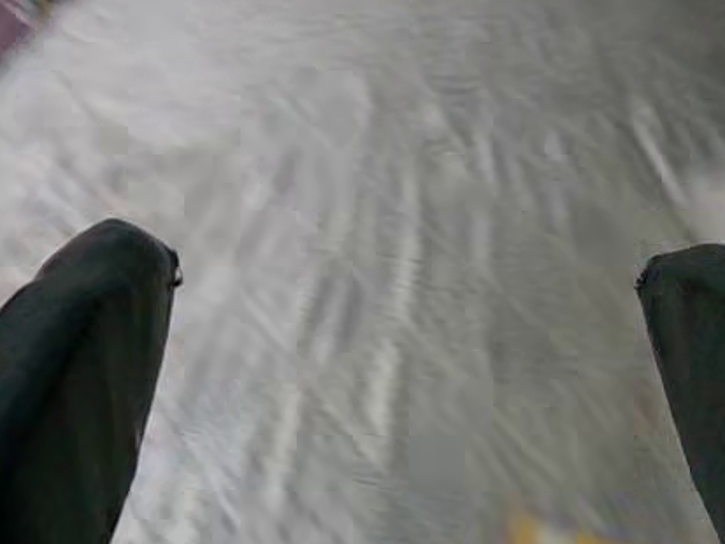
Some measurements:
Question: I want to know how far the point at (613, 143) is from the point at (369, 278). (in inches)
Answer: About 15.3 in apart.

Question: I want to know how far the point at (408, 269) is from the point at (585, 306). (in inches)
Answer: About 6.1 in apart.

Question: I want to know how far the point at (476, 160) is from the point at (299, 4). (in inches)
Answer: About 16.5 in apart.

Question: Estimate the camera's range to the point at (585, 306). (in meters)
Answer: I'd estimate 0.626 m.

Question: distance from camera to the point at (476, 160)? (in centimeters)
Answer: 77.3 cm, roughly.

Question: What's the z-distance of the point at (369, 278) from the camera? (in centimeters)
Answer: 62.0 cm.

